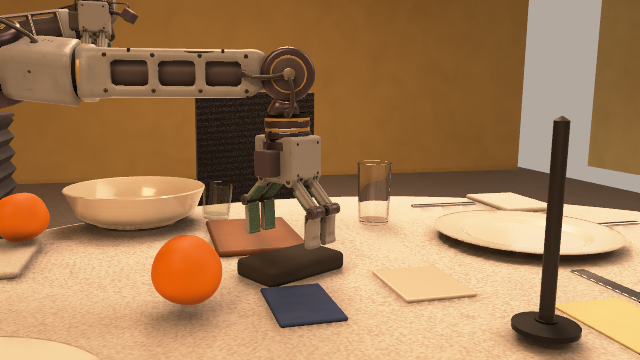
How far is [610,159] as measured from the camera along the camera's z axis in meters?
7.640

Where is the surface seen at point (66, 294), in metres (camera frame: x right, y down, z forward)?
(-0.320, 0.144, 0.716)

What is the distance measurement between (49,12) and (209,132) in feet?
2.385

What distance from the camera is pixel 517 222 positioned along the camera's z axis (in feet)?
3.657

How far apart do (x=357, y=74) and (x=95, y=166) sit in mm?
3136

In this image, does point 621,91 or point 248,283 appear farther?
point 621,91

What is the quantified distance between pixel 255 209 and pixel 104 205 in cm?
30.0

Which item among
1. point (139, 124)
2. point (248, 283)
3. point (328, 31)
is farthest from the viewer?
point (328, 31)

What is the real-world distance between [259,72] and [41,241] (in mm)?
484

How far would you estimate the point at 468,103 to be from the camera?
23.681ft

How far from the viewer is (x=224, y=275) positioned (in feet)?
2.614

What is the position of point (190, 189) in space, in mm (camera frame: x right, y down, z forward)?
(-267, 20, 1172)

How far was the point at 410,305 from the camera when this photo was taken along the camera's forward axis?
0.694 meters

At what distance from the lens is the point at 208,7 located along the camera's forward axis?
6.173 meters

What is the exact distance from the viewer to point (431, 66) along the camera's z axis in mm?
7000

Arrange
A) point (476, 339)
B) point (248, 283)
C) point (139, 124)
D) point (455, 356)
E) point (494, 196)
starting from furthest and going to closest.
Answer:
point (139, 124) > point (494, 196) > point (248, 283) > point (476, 339) > point (455, 356)

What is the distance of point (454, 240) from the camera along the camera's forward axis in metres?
1.001

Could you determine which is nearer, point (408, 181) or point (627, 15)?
point (408, 181)

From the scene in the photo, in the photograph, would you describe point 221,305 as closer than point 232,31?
Yes

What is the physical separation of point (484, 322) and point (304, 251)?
0.281 meters

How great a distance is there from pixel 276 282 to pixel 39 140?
593.7 cm

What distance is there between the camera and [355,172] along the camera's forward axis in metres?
6.939

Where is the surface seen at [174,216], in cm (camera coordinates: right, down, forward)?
(-26.4, 6.6, 103.0)
